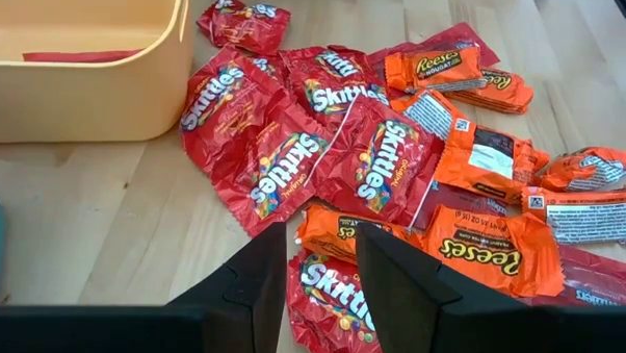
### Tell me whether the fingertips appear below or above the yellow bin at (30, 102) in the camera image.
below

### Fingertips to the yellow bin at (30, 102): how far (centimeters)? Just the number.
18.1

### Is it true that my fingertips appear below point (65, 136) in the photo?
yes

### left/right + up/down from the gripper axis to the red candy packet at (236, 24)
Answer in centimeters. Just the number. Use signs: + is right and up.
(-6.2, 8.3)

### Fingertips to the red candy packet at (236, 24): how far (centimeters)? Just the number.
24.2

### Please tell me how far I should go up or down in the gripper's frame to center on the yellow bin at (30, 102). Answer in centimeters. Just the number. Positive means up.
3.3

